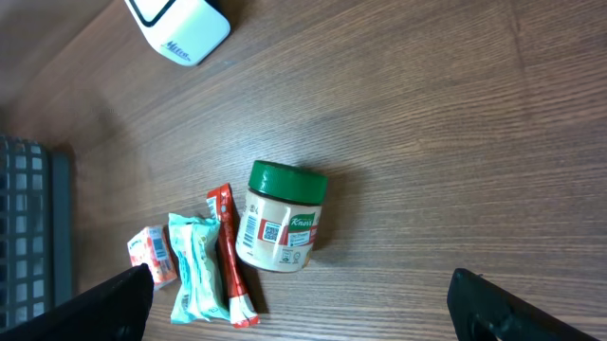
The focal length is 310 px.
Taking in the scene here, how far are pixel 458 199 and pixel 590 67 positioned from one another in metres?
0.115

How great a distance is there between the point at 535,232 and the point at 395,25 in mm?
192

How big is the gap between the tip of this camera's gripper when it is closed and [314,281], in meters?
0.208

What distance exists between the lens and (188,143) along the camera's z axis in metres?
0.400

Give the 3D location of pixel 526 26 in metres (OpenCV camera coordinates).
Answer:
(0.159, -0.100, 0.213)

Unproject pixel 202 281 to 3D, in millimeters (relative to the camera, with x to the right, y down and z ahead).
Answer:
(-103, 118, 322)

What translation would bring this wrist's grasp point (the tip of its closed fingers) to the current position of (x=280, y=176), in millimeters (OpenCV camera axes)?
(-16, -29, 144)

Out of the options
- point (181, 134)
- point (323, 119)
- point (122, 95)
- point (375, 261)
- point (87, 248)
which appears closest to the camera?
point (375, 261)

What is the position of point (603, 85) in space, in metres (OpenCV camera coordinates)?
(0.189, -0.052, 0.191)

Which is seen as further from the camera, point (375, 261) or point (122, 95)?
point (122, 95)

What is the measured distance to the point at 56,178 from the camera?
56.0cm

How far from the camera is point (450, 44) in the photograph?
0.784 ft

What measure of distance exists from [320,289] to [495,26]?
0.258 m

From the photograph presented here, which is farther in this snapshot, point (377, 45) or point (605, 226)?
point (377, 45)

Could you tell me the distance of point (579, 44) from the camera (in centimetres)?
19.8

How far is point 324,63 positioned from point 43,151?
1.812ft

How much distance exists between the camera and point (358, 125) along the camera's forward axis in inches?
10.86

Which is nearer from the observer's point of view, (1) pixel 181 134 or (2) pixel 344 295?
(2) pixel 344 295

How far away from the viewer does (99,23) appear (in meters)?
0.554

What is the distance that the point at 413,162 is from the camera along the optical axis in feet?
0.815

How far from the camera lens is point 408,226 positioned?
24.8 cm

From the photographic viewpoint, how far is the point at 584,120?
19.4 cm

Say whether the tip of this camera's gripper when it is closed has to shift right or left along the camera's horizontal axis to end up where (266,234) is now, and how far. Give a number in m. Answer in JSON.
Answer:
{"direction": "left", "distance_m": 0.026}

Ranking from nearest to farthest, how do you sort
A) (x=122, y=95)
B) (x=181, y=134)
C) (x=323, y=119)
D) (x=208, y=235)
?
(x=323, y=119)
(x=208, y=235)
(x=181, y=134)
(x=122, y=95)

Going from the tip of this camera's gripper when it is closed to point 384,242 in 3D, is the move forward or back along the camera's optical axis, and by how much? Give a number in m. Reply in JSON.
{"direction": "forward", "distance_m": 0.162}

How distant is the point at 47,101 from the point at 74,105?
0.441 feet

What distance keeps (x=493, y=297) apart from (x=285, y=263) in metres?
0.187
